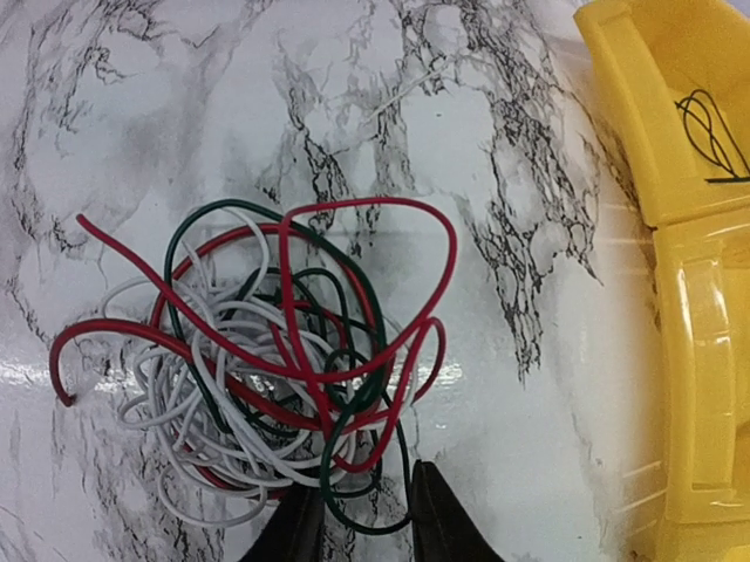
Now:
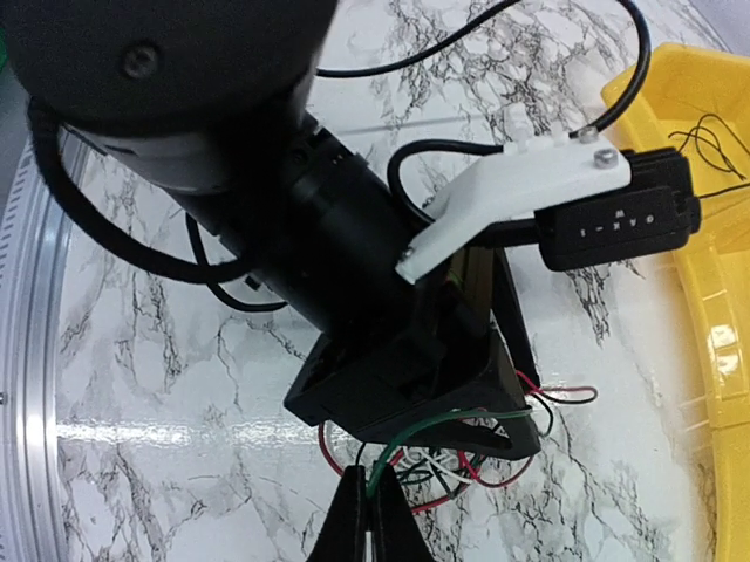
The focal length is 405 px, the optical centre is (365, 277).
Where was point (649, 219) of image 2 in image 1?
moved
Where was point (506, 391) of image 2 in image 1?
moved
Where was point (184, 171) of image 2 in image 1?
moved
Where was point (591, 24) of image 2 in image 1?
out of view
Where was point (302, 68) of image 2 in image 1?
moved
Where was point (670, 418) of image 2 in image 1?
[607, 494]
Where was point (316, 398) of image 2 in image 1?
moved
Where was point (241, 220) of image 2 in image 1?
moved
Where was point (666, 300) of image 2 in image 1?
[627, 321]
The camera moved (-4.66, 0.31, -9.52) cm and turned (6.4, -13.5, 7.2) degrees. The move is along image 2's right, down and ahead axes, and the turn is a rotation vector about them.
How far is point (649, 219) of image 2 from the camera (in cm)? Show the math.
In image 1: it moved, so can't triangulate
Depth by eye ≈ 9.1 cm
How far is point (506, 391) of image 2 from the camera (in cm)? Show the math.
In image 1: it moved, so can't triangulate
Depth by eye ≈ 12.1 cm
